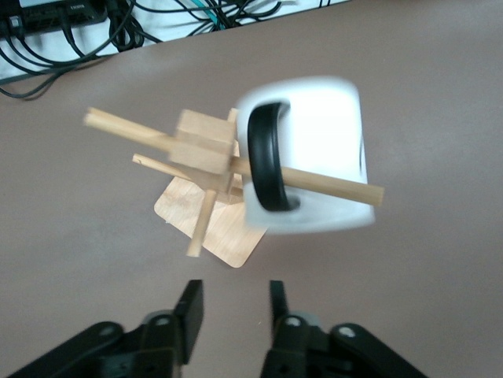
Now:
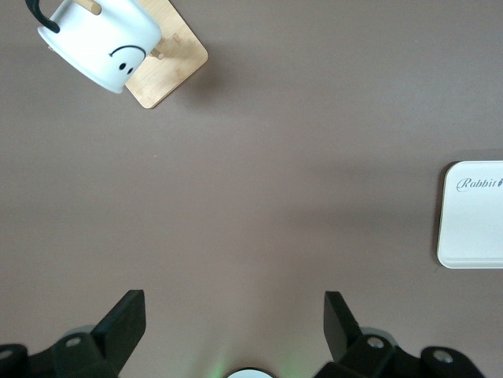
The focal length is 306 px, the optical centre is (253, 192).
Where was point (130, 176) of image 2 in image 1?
[233, 361]
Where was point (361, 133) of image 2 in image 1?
[486, 216]
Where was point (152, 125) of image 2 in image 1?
[247, 285]
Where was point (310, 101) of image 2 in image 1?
[420, 198]
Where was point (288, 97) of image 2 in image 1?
[395, 201]
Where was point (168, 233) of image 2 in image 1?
out of view
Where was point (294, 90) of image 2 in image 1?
[398, 192]
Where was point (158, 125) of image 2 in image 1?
[254, 282]
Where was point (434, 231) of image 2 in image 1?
out of view
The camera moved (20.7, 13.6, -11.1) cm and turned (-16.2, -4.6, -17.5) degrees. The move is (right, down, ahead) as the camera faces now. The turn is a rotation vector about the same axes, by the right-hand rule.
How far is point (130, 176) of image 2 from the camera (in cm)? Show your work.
Same point in image 1: (233, 361)
Lens distortion: small
Corrected for the turn = (233, 361) rotated by (16.2, 4.6, 17.5) degrees = (226, 253)
Disparity in x = 226 - 130 = 96 px
Pixels from centre = 226 - 253 = -27 px
Depth = (focal length * move right - pixels from centre * move ahead) / disparity = (306 * 20.7 - (-27) * (-11.1)) / 96 = (6334.2 - 299.7) / 96 = 6034.5 / 96 = 62.9 cm
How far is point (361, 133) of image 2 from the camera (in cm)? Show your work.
Same point in image 1: (486, 216)
Lens distortion: small
Corrected for the turn = (486, 216) rotated by (16.2, 4.6, 17.5) degrees = (517, 206)
Disparity in x = 517 - 361 = 156 px
Pixels from centre = 517 - 253 = 264 px
Depth = (focal length * move right - pixels from centre * move ahead) / disparity = (306 * 20.7 - 264 * (-11.1)) / 156 = (6334.2 - (-2930.4)) / 156 = 9264.6 / 156 = 59.4 cm
